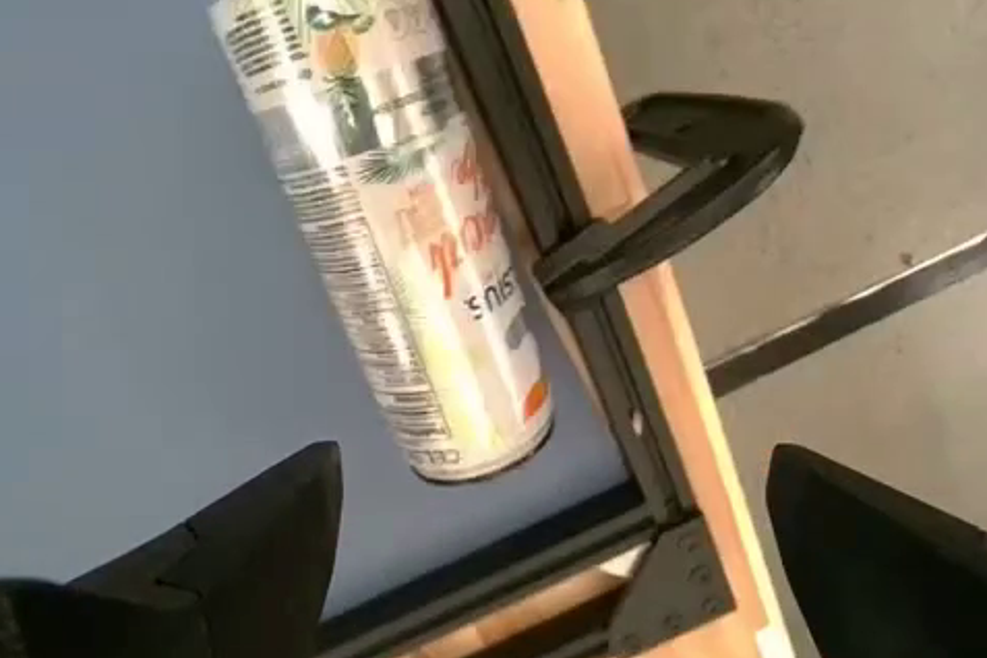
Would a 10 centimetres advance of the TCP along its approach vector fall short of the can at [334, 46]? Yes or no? No.
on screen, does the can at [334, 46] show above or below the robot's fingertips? Above.
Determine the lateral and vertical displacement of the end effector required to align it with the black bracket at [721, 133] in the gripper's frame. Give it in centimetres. 5.7 centimetres right and 4.8 centimetres up.
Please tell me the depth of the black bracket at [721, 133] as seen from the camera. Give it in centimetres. 20.4 centimetres.
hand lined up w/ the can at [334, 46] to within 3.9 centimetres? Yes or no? No.
